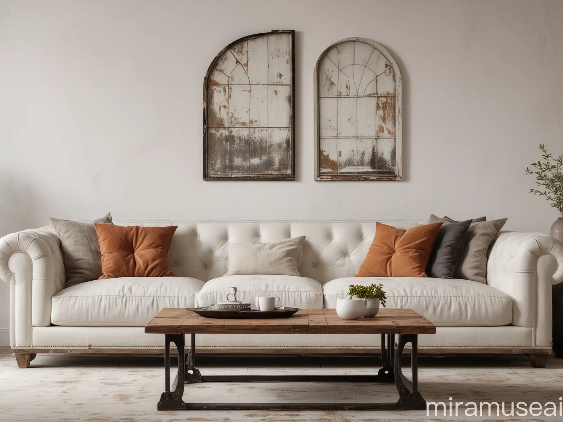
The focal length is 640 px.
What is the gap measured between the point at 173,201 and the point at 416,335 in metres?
2.45

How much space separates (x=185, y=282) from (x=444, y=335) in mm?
1486

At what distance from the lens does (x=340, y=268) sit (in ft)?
14.0

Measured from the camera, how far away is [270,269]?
4.01 m

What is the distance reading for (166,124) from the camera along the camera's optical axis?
15.2 feet

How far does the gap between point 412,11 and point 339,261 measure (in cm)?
191

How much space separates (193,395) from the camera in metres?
2.93

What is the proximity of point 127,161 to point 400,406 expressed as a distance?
2757 millimetres

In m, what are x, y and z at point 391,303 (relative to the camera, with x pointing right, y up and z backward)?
(0.61, -0.51, -3.56)

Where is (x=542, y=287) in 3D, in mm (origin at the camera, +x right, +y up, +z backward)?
(1451, -428, -3653)

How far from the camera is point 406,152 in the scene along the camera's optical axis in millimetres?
4670

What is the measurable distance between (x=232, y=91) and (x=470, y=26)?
5.81ft

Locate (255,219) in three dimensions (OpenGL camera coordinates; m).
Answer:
(-0.19, -0.06, -4.64)

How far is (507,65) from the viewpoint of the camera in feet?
15.4

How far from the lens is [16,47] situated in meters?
4.58

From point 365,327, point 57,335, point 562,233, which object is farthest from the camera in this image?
point 562,233

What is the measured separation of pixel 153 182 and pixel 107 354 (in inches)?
55.6

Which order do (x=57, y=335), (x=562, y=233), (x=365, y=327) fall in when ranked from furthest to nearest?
(x=562, y=233), (x=57, y=335), (x=365, y=327)

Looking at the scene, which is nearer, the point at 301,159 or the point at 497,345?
the point at 497,345

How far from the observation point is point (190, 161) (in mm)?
4623

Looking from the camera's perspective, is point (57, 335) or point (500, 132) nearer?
point (57, 335)

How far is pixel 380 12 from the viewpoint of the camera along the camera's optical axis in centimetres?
468
